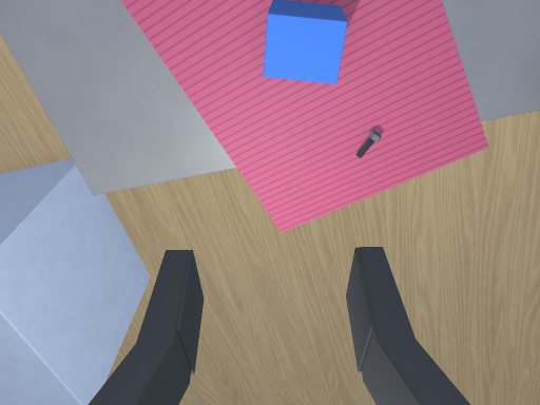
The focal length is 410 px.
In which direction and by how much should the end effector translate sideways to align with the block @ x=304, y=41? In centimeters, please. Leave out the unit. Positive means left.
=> -2.9
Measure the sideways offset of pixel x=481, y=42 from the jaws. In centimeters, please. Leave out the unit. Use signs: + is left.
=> -21.3
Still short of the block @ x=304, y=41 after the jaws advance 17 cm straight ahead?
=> Yes
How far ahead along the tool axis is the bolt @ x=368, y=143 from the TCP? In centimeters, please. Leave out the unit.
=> 31.4
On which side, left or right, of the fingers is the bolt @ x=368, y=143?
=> right
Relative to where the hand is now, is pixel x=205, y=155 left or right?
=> left
